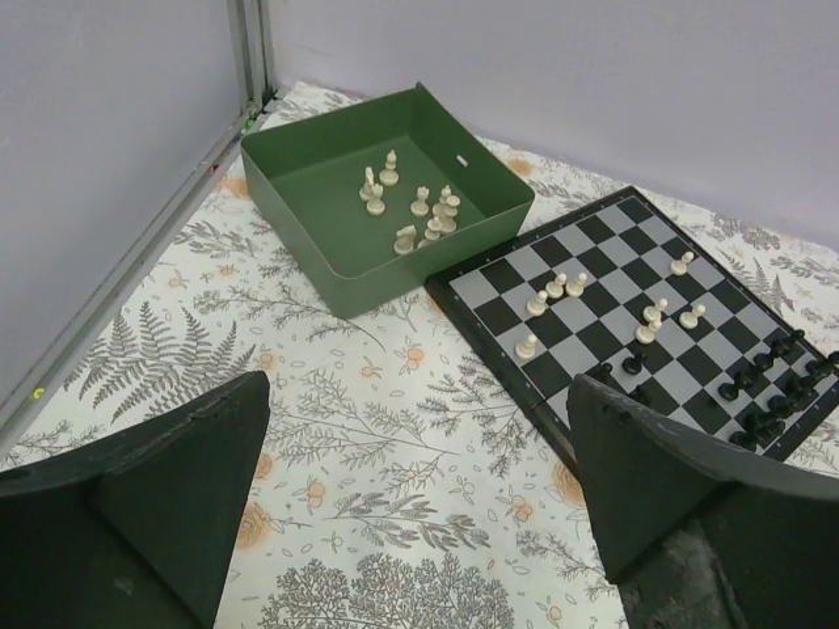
Would the black pawn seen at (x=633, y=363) be cut away before the middle if you cropped the photo bit by bit from its right side?

yes

In a left-to-right mirrored copy of this picture, which half holds the black pawn: right or left?

left

